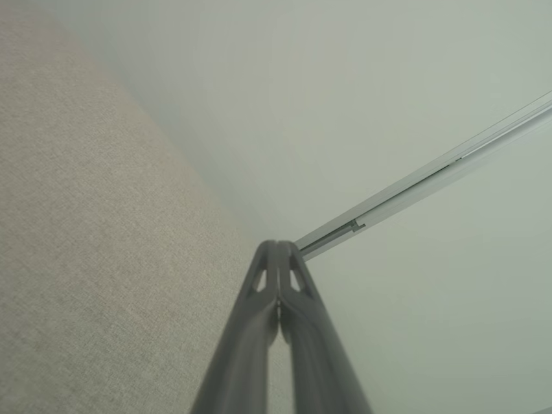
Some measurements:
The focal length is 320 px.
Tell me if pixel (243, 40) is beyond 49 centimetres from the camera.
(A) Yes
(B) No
(A) Yes
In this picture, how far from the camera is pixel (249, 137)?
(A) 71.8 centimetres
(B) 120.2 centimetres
(A) 71.8 centimetres
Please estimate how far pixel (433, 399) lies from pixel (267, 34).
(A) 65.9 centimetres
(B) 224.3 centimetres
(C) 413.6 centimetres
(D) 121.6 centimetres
(D) 121.6 centimetres
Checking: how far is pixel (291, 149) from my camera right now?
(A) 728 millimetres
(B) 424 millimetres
(A) 728 millimetres
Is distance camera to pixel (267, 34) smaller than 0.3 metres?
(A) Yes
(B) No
(B) No
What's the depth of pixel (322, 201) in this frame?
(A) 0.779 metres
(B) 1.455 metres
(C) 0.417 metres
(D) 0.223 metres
(A) 0.779 metres
